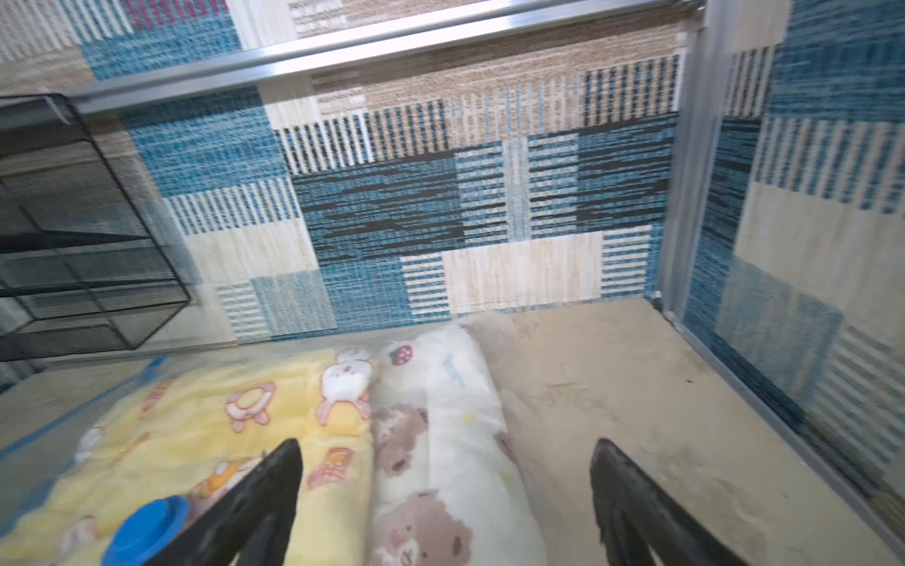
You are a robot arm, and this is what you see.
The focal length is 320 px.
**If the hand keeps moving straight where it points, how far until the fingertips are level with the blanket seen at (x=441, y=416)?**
171 millimetres

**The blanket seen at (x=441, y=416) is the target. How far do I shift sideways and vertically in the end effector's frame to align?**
left 8 millimetres, down 174 millimetres

